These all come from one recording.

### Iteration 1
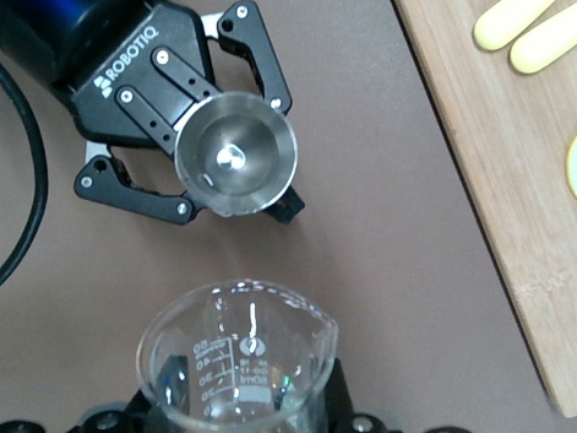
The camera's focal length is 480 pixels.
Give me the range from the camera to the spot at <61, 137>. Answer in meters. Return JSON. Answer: {"value_m": 0.334}

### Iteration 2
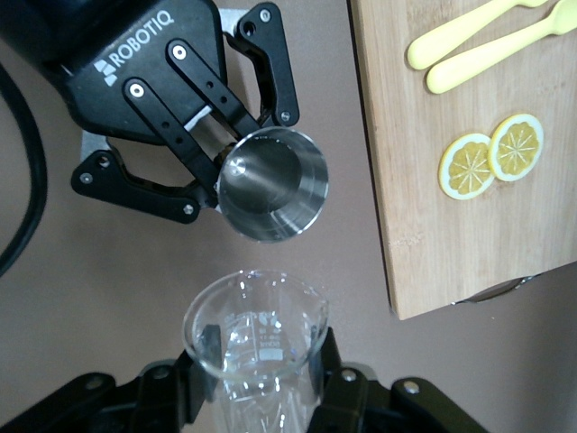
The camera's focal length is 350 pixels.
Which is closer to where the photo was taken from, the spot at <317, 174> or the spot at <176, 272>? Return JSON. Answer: {"value": "spot at <317, 174>"}

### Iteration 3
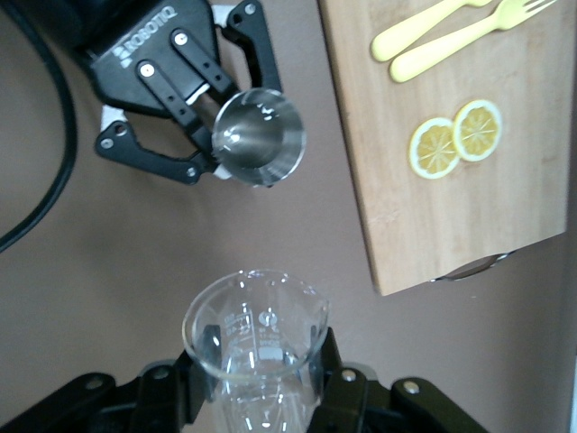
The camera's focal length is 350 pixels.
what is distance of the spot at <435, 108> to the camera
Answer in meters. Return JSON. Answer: {"value_m": 0.328}
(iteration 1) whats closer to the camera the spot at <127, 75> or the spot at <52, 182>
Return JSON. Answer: {"value": "spot at <127, 75>"}
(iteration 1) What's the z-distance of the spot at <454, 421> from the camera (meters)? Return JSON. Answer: {"value_m": 0.335}
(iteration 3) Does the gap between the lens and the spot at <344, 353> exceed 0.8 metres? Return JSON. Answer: {"value": false}
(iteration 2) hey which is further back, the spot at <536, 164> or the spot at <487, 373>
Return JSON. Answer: {"value": "spot at <487, 373>"}
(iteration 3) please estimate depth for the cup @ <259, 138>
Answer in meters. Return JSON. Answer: {"value_m": 0.187}
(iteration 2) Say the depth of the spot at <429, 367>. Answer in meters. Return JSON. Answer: {"value_m": 0.421}
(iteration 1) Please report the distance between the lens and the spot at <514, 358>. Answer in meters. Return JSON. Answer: {"value_m": 0.324}
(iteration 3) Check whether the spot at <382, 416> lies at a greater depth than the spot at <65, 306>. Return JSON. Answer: {"value": false}
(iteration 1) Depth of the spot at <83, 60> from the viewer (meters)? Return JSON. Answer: {"value_m": 0.186}
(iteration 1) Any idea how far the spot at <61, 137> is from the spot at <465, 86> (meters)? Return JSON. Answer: {"value_m": 0.273}
